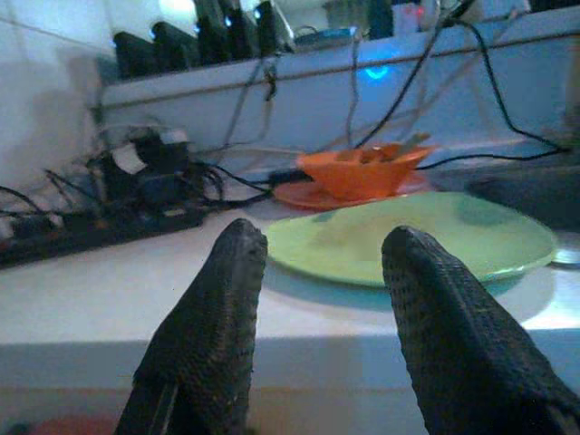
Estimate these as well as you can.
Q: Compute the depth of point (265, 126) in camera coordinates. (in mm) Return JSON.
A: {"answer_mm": 730}
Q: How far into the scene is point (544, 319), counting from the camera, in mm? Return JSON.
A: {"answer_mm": 206}
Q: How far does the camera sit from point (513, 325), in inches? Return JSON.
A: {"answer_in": 2.5}
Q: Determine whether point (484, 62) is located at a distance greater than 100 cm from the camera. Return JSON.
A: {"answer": false}
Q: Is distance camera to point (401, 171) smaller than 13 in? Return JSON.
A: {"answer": false}
